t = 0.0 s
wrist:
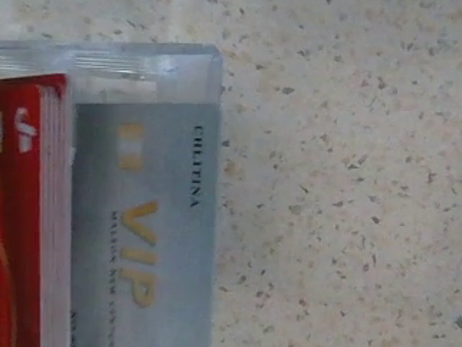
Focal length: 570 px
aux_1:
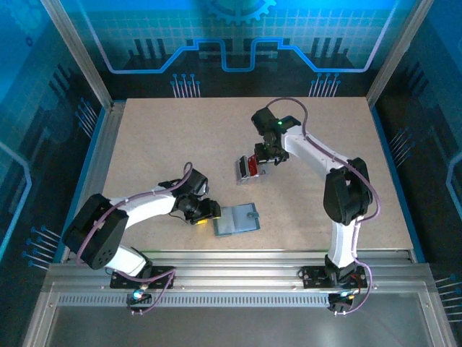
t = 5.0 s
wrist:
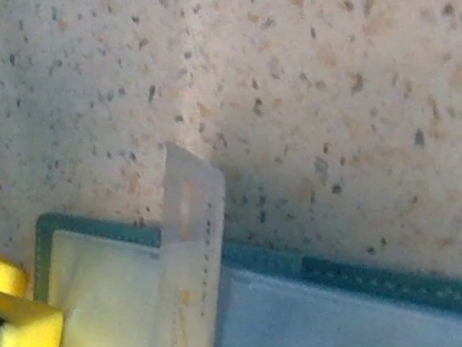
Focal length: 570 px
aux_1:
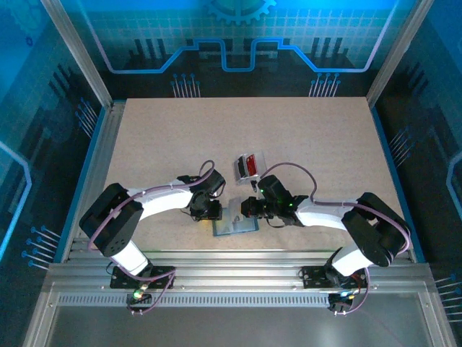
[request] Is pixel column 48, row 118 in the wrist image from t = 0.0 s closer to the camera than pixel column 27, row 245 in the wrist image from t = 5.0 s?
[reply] Yes.
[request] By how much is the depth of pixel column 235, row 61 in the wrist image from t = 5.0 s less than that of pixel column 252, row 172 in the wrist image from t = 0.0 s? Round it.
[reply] 5 centimeters.
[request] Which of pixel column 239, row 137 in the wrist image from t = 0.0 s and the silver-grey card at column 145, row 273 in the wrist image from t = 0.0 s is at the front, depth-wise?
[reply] The silver-grey card at column 145, row 273 in the wrist image from t = 0.0 s.
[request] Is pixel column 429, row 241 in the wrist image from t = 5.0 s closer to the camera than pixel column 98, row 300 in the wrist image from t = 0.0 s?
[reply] Yes.
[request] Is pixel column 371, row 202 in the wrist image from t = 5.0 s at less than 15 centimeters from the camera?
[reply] Yes.
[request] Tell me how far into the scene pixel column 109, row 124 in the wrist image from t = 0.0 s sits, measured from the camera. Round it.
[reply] 14 centimeters.
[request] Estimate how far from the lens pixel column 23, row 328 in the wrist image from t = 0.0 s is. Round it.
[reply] 14 centimeters.
